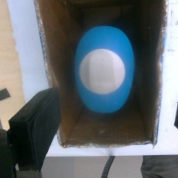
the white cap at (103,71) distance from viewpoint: 10.9 cm
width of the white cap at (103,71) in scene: 3.2 cm
